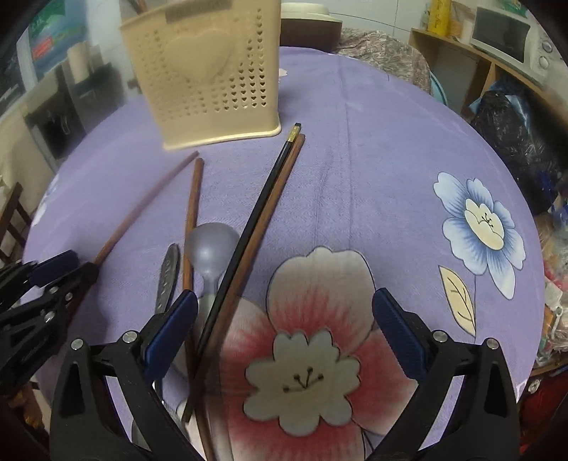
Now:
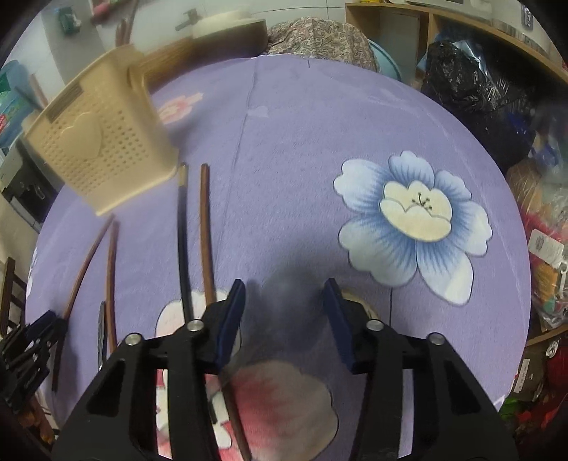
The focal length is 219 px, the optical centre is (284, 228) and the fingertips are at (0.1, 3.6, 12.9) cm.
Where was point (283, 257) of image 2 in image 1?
[407, 234]
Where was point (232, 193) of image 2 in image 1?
[352, 168]
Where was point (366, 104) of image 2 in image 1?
[442, 129]
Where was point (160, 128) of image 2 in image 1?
[275, 84]
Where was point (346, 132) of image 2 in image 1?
[433, 148]
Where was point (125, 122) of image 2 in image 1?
[260, 59]
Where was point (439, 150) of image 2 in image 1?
[495, 184]
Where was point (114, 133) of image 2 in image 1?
[241, 65]
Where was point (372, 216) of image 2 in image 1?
[460, 220]
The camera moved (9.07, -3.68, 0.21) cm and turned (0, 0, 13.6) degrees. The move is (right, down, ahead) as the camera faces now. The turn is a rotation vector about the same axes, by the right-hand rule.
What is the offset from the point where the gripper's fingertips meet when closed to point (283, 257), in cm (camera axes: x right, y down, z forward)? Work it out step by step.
Same point in image 1: (407, 234)
Lens distortion: too large to triangulate
Depth ≈ 14.3 cm
Right of the camera = (x - centre x) * depth / focal length = (283 - 284) * 14.3 / 219 = -0.1 cm
Down from the camera = (y - centre y) * depth / focal length = (257 - 228) * 14.3 / 219 = 1.9 cm
From the fingertips = (right, down, depth) - fingertips = (-0.1, 1.9, 14.3) - (0.1, 3.6, 12.9) = (-0.2, -1.7, 1.4) cm
If I closed now, would that point be between the fingertips? no
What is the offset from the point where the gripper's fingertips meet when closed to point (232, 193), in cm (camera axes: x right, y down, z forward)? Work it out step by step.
Same point in image 1: (352, 168)
Lens distortion: small
Without the rotation = (352, 168) rotated by (0, 0, -13.6) degrees = (336, 154)
Parallax in x = 336 - 232 = 104 px
Pixels from centre = 336 - 284 = 52 px
Depth = (focal length * move right - pixels from centre * move ahead) / parallax = (219 * 9.07 - 52 * 0.21) / 104 = (1986.33 - 10.92) / 104 = 1975.41 / 104 = 19.0 cm
Right of the camera = (x - centre x) * depth / focal length = (232 - 284) * 19.0 / 219 = -4.5 cm
Down from the camera = (y - centre y) * depth / focal length = (193 - 228) * 19.0 / 219 = -3.0 cm
From the fingertips = (right, down, depth) - fingertips = (-4.5, -3.0, 19.0) - (0.1, 3.6, 12.9) = (-4.6, -6.6, 6.1) cm
If I closed now, would that point be between the fingertips? no
